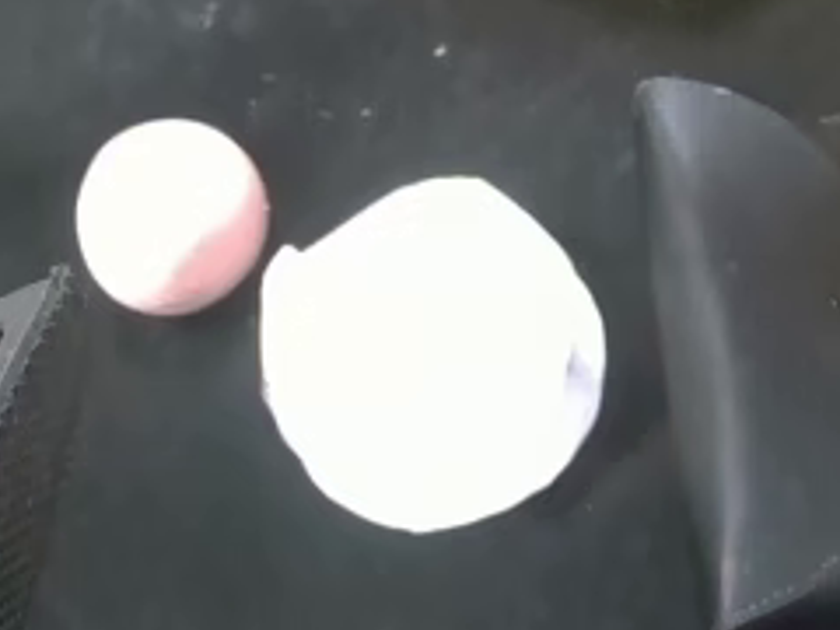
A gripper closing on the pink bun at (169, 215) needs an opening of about 6.7cm.
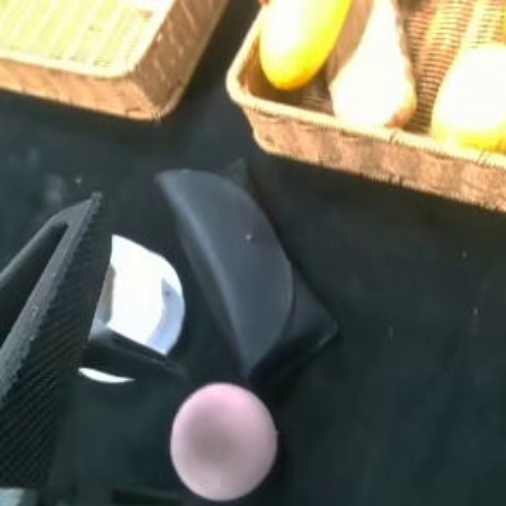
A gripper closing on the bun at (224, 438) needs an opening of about 6.6cm.
